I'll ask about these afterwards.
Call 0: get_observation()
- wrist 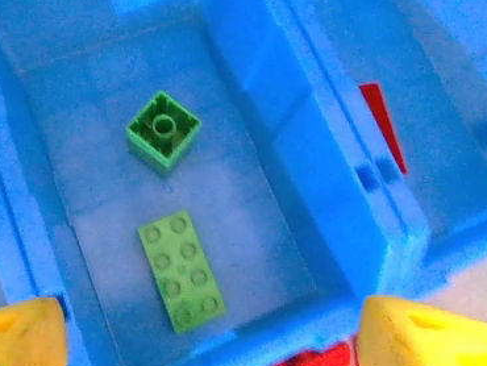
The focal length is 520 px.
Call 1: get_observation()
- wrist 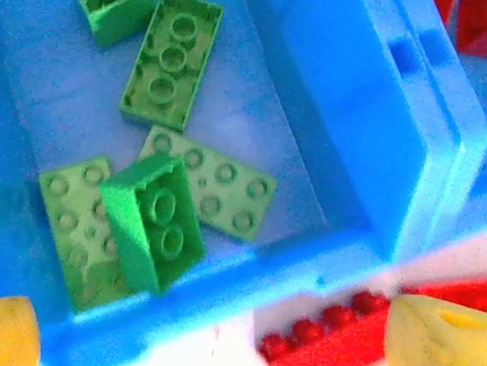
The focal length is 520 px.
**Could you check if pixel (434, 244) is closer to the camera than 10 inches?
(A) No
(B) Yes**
(B) Yes

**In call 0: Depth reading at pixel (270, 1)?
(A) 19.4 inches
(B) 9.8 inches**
(B) 9.8 inches

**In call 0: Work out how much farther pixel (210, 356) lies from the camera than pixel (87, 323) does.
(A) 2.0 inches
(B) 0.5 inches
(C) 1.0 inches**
(A) 2.0 inches

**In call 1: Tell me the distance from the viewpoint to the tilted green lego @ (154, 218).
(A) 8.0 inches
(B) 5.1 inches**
(A) 8.0 inches

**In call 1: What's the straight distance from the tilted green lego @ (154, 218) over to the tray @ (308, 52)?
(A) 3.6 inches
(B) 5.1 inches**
(A) 3.6 inches

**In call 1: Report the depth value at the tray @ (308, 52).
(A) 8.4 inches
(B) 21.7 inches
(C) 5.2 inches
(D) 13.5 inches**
(A) 8.4 inches

